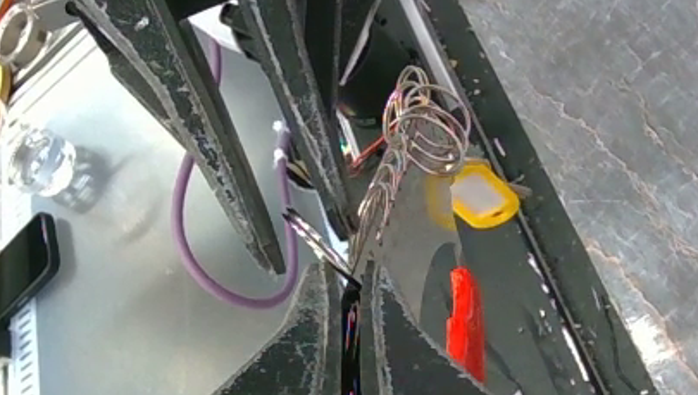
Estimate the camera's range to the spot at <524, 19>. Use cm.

Around 49.7 cm.

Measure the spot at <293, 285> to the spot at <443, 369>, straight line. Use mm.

Roughly 452 mm in a straight line.

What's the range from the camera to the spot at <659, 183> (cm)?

Estimated at 40.9 cm.

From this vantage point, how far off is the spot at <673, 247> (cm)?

Looks like 39.3 cm.

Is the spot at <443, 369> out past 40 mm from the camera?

Yes

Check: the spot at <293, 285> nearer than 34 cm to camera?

No

